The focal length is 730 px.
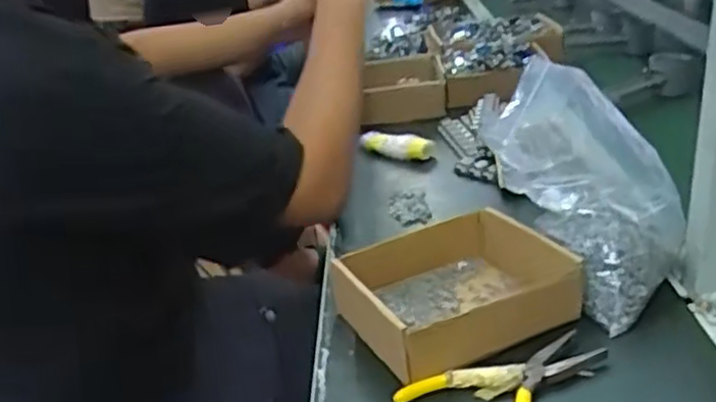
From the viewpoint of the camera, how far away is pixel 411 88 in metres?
1.136

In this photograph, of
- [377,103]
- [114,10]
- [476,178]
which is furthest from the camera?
[114,10]

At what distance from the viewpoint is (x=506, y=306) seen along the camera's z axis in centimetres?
55.4

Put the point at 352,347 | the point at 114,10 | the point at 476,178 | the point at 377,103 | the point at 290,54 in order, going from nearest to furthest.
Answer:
1. the point at 352,347
2. the point at 476,178
3. the point at 377,103
4. the point at 290,54
5. the point at 114,10

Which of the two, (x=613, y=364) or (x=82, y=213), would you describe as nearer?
(x=613, y=364)

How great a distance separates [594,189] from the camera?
2.140 feet

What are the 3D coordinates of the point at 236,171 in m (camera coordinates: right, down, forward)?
(-0.129, -0.031, 0.774)

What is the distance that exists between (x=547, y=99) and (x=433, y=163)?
1.009 feet

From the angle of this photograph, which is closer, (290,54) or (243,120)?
(243,120)

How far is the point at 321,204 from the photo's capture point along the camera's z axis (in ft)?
2.618

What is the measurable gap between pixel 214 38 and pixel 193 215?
47.7 centimetres

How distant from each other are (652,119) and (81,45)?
31.69 inches

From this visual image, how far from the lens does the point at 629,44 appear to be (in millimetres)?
1352

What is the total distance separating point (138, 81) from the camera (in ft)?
2.348

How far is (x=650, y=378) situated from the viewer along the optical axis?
52.8 cm

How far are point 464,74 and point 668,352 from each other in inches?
27.27

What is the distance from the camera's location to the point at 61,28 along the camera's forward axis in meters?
0.665

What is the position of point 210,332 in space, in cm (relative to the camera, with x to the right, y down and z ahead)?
(-18.0, 16.0, 89.6)

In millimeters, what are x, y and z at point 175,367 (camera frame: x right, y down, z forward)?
(-226, 207, 910)

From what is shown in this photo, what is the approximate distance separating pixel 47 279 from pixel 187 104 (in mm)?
259

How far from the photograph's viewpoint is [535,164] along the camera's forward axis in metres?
0.612

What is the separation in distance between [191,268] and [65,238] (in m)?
0.138

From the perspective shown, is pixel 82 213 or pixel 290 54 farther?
pixel 290 54
